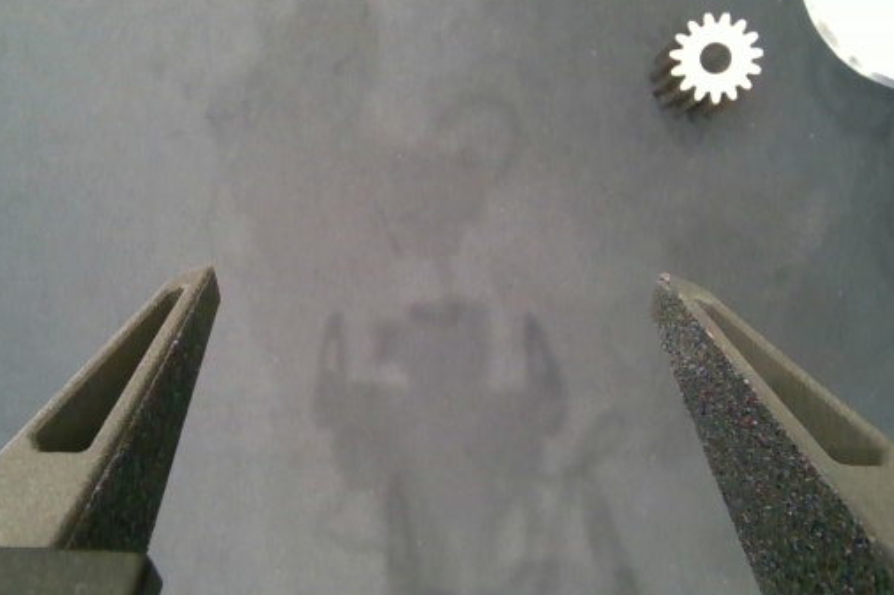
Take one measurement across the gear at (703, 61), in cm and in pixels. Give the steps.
Physical size ≈ 3.9 cm
Edges: (675, 37), (737, 92)
Size in the image = √((737 - 675)² + (92 - 37)²) = 83 px
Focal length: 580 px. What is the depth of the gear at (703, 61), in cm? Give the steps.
Distance = focal length × physical size / size in the image = 580 × 3.9 / 83 = 27.3 cm
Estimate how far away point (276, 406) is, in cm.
31.4
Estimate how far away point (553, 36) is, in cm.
29.9
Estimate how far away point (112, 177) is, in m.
0.31
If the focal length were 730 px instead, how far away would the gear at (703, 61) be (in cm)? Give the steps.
Distance = focal length × physical size / size in the image = 730 × 3.9 / 83 = 34.3 cm
